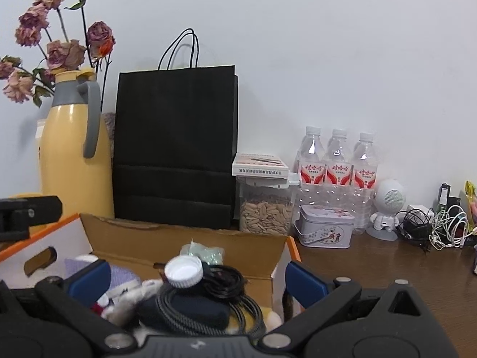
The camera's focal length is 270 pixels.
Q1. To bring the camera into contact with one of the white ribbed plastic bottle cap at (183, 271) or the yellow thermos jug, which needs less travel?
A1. The white ribbed plastic bottle cap.

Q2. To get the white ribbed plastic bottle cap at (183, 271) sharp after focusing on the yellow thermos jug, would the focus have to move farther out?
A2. No.

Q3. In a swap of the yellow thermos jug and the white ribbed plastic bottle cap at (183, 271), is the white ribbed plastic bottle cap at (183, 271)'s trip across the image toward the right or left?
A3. Left.

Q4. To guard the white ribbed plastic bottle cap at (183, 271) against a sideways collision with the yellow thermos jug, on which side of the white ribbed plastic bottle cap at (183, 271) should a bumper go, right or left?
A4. Left.

